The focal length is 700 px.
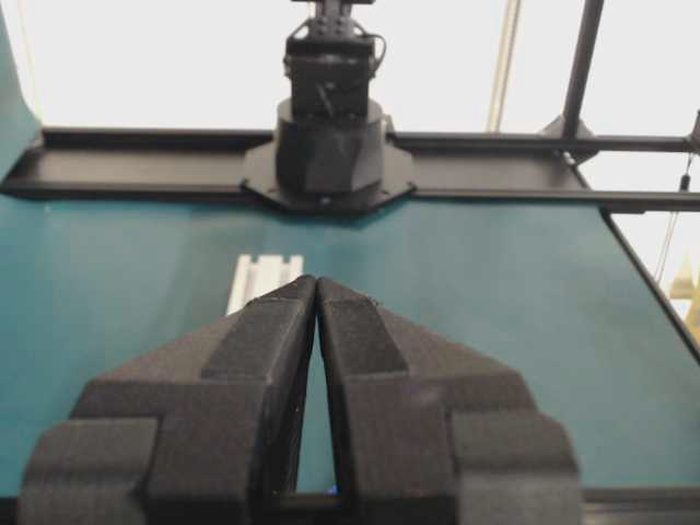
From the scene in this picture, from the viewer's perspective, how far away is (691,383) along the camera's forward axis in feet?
1.78

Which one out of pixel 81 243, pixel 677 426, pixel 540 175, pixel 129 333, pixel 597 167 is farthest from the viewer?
pixel 597 167

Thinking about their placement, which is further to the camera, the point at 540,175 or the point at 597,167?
the point at 597,167

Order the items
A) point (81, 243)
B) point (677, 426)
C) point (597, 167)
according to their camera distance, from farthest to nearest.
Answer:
point (597, 167) > point (81, 243) > point (677, 426)

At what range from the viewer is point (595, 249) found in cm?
71.6

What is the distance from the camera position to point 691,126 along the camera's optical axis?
3.429ft

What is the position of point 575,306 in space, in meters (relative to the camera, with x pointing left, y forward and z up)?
(-0.216, 0.629, -0.044)

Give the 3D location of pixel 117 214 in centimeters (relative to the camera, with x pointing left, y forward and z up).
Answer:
(24.1, 76.3, 4.7)

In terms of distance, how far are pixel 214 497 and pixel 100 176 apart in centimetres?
83.0

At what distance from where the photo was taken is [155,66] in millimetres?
1068

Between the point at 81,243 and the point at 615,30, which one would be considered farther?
the point at 615,30

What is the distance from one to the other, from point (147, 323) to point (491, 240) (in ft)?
1.18

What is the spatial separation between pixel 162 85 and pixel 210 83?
2.97 inches

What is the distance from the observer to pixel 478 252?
0.71 meters

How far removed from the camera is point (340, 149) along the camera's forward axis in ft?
2.46

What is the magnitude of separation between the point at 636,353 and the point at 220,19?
758mm

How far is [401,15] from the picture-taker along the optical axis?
105.1 centimetres

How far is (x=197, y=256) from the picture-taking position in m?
0.69

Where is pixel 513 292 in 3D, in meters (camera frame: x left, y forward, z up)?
(-0.164, 0.647, -0.032)

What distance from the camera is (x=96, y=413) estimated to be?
3.48 inches

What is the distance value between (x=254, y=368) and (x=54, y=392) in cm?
47.4

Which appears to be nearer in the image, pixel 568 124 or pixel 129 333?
pixel 129 333

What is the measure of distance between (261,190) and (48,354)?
1.018 ft
